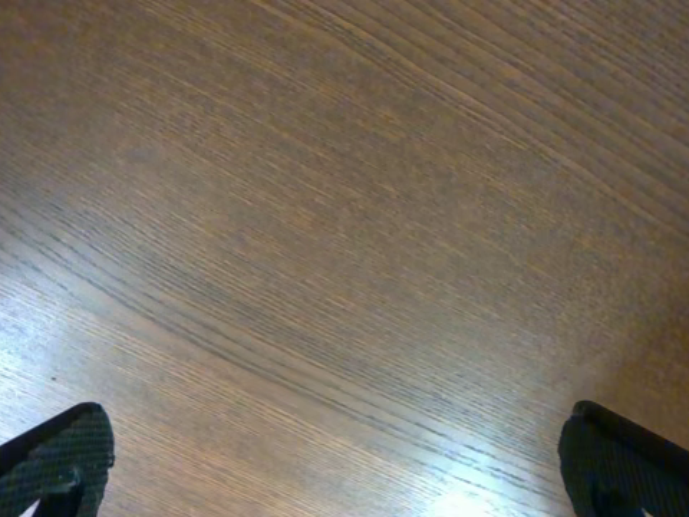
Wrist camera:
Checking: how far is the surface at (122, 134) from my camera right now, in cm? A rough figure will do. 22 cm
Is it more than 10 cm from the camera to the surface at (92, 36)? Yes
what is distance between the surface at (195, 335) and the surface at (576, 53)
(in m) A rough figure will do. 0.23 m
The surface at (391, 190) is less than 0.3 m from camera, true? Yes
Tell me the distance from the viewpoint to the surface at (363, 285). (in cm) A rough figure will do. 23 cm
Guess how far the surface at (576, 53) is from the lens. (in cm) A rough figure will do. 20 cm
